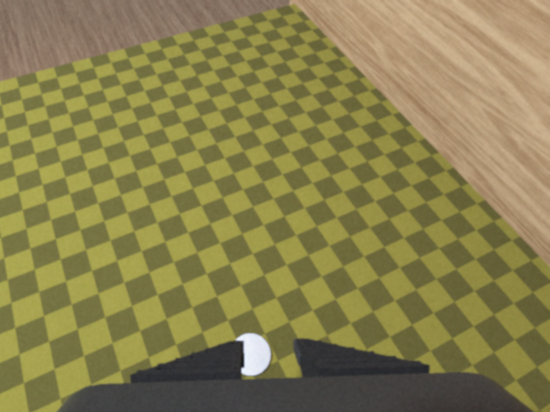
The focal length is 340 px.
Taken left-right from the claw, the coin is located 0.3 cm left.
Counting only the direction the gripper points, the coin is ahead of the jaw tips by 5.8 cm.
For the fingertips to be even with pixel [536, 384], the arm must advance 5.1 cm.
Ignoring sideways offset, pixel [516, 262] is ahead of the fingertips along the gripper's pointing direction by 10.0 cm.
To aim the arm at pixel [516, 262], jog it 18.9 cm right and 1.3 cm up.
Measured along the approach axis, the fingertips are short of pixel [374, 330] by 6.9 cm.
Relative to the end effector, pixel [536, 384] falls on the right.
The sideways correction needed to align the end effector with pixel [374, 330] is 7.6 cm right.
